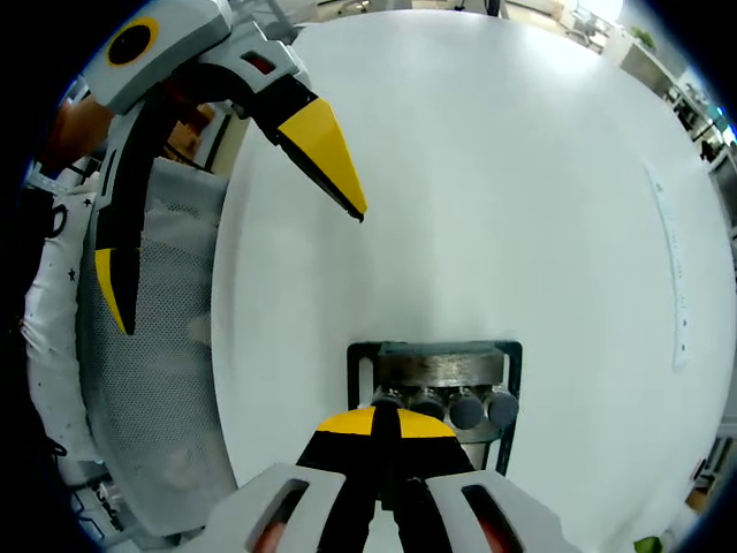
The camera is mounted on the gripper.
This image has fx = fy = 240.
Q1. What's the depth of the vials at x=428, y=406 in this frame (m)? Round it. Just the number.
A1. 0.12

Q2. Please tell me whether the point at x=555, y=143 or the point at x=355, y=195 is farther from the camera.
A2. point at x=555, y=143

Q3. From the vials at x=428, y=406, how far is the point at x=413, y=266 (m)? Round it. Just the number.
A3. 0.11

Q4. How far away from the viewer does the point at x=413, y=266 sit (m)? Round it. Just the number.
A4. 0.19

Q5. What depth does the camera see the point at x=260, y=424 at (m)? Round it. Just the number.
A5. 0.20

